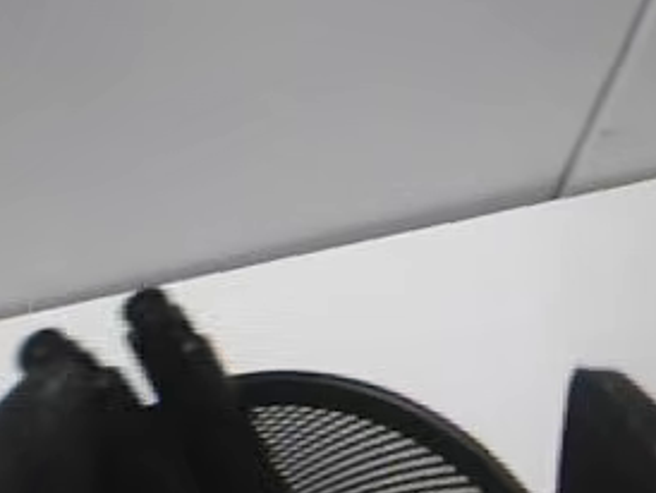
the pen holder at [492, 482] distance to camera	19 centimeters.
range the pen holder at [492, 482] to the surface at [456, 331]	14 centimeters.
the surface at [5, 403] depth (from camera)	11 centimeters.
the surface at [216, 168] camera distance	29 centimeters.
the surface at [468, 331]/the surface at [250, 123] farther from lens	The surface at [468, 331].
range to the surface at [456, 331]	33 centimeters.
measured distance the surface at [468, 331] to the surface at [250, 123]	9 centimeters.
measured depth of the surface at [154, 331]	18 centimeters.
